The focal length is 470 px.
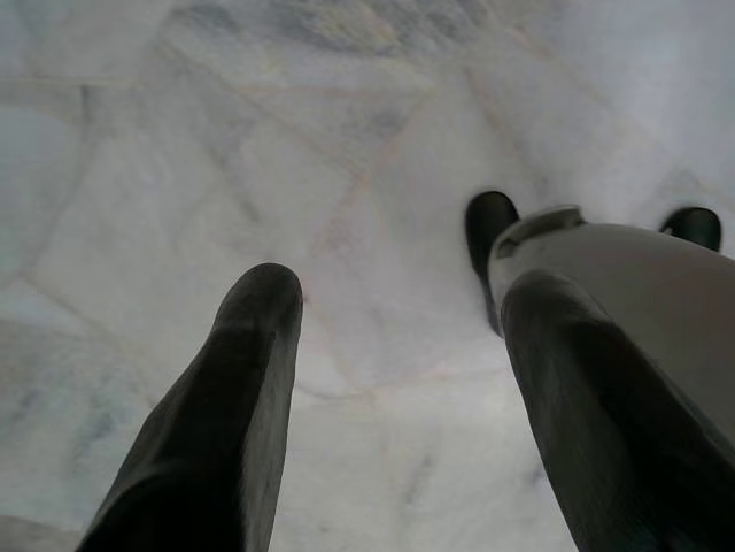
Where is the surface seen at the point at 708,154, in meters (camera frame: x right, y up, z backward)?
(0.402, 0.151, -0.560)

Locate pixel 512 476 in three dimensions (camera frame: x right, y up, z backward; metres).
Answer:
(0.194, -0.277, -0.652)

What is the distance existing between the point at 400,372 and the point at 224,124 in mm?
396

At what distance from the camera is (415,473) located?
2.156 ft

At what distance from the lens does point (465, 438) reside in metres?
0.643

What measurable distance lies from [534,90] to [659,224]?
0.748ft

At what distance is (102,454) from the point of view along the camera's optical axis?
2.334 feet

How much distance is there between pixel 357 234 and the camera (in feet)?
1.973

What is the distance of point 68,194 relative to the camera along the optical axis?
628 mm

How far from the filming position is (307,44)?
56.4cm

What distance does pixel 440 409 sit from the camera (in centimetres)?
63.6

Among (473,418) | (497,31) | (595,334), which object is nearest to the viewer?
(595,334)

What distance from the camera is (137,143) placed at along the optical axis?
23.84 inches

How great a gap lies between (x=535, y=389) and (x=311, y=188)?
0.537 m

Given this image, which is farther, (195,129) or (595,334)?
(195,129)

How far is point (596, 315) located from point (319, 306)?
554mm

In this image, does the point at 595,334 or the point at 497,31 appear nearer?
the point at 595,334

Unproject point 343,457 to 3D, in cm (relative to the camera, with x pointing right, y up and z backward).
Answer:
(-4.3, -25.1, -65.7)

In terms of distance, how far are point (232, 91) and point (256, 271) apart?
0.555 meters

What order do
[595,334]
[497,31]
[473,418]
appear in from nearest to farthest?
1. [595,334]
2. [497,31]
3. [473,418]

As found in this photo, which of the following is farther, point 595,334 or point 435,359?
point 435,359

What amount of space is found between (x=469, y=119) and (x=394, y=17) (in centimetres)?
14.9

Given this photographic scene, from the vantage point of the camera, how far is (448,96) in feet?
1.852
